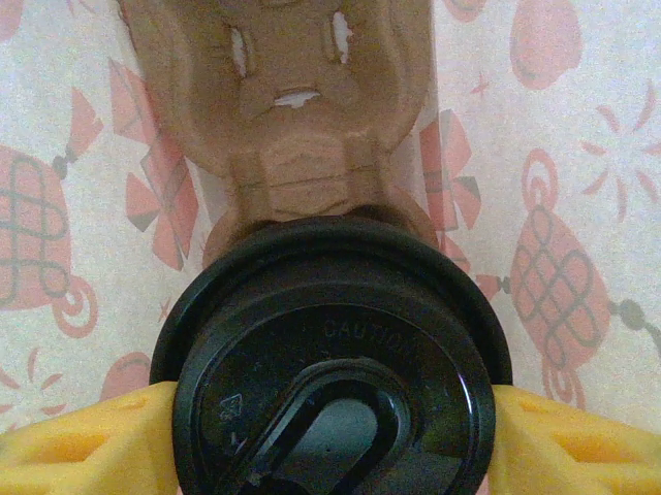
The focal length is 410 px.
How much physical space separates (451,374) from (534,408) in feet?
0.06

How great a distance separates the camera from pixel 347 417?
7.7 centimetres

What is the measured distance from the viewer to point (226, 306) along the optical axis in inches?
3.15

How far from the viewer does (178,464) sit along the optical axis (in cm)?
8.0

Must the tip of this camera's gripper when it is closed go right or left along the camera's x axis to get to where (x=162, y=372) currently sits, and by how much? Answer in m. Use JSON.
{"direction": "left", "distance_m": 0.039}

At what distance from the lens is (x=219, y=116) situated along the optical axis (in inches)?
6.08

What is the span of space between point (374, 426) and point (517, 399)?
3.0 cm

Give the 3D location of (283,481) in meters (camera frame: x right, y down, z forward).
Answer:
(-0.009, 0.046, 0.080)

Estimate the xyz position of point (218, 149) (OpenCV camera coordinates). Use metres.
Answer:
(-0.042, -0.039, 0.153)

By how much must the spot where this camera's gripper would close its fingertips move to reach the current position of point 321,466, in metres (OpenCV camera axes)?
(-0.002, 0.006, -0.014)

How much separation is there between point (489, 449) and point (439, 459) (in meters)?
0.01

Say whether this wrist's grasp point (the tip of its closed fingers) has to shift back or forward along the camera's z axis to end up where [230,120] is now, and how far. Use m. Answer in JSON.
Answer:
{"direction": "forward", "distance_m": 0.064}

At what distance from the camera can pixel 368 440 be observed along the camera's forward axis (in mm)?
78

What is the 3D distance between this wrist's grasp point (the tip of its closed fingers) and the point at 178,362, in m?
0.04

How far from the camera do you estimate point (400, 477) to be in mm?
80

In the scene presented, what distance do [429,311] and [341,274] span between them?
18 mm

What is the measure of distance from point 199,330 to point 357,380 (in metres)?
0.04

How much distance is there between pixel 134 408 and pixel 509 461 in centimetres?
7.3

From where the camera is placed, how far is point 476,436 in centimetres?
8.0

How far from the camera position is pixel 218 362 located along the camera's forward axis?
77 mm

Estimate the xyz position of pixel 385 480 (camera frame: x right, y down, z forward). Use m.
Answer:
(0.011, 0.046, 0.081)

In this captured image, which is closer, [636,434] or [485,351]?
[636,434]

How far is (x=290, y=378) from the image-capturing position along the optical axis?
78 mm
